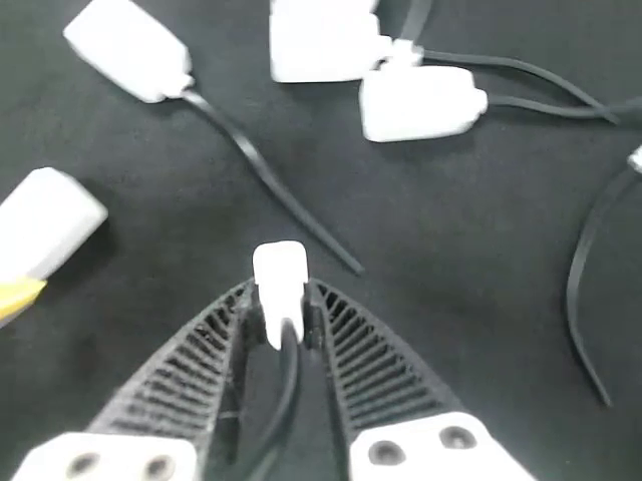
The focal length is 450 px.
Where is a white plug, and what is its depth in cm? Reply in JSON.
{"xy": [278, 273], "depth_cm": 13.2}
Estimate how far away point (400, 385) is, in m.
0.090
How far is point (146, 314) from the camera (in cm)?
21.1
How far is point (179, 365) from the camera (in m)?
0.096
